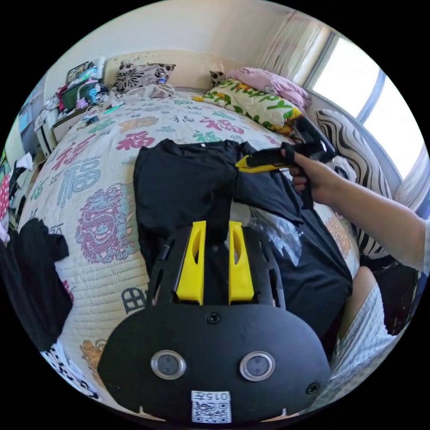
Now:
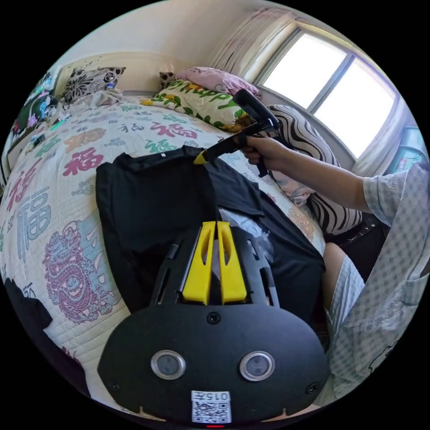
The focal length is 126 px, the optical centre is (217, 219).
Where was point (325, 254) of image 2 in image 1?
[356, 277]
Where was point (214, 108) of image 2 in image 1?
[263, 108]
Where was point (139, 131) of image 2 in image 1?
[189, 122]
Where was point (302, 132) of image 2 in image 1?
[350, 140]
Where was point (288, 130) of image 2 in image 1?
[336, 136]
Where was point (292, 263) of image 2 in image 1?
[319, 273]
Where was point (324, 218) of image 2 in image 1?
[364, 238]
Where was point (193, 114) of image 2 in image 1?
[242, 113]
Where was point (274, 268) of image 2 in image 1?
[295, 272]
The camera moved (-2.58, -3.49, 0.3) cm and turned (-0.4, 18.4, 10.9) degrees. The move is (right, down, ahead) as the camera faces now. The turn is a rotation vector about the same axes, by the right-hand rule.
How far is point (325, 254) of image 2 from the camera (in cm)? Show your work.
Match in image 1: (356, 277)
Lens distortion: too large to triangulate
Depth ≈ 47.4 cm
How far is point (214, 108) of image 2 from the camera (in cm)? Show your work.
Match in image 1: (263, 108)
Lens distortion: too large to triangulate
Depth ≈ 74.4 cm
